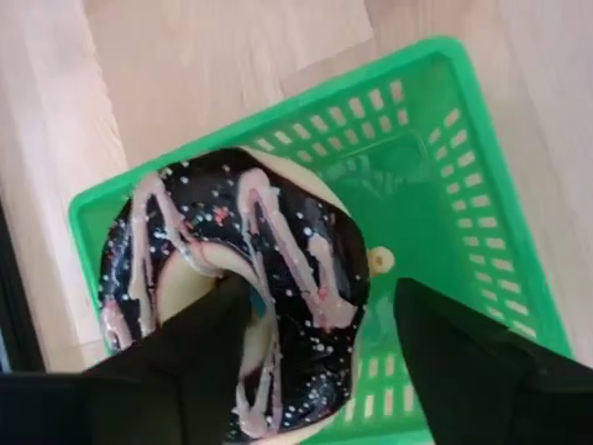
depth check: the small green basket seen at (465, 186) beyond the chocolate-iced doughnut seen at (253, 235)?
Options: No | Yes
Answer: Yes
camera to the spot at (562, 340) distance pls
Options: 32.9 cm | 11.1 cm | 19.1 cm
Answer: 11.1 cm
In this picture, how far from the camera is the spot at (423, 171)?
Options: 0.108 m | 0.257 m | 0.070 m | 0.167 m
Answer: 0.167 m
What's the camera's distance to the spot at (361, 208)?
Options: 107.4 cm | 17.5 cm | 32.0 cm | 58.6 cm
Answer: 17.5 cm
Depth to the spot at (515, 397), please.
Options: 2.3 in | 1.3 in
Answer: 2.3 in
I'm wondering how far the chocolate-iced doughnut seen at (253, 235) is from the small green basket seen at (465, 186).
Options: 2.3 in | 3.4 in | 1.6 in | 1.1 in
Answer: 3.4 in
